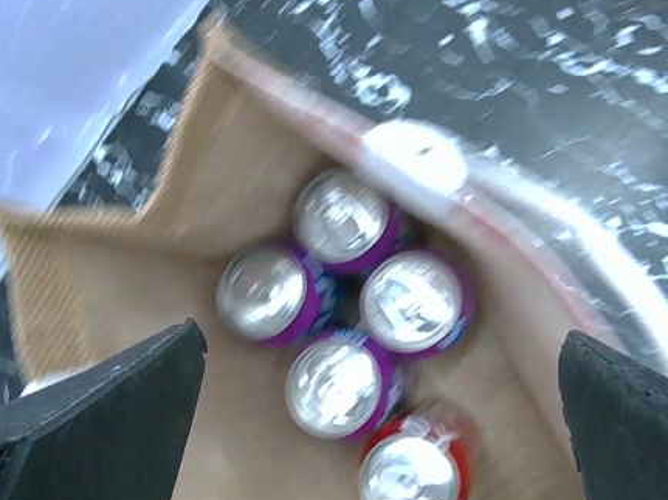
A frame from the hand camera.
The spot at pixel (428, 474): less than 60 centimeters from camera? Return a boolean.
True
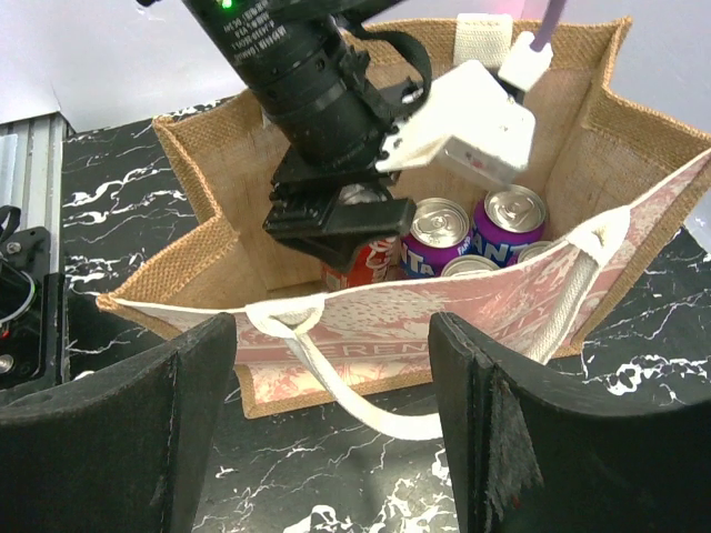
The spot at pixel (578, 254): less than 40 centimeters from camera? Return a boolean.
True
